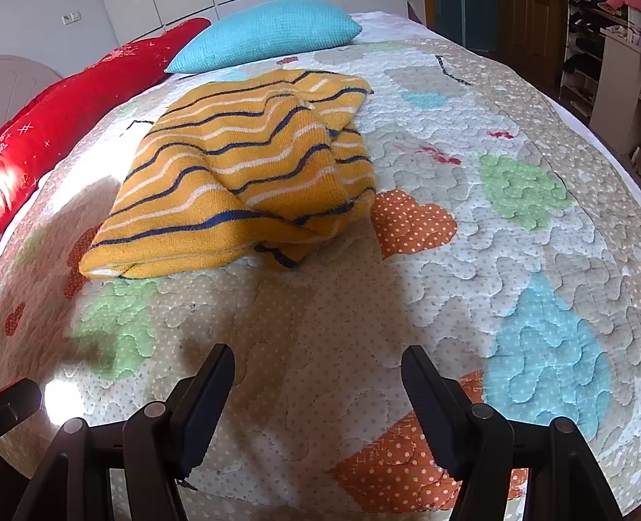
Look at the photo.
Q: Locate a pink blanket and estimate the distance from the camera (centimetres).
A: not in the image
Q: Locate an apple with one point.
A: no apple in this image
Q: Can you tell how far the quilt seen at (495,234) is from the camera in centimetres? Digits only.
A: 17.1
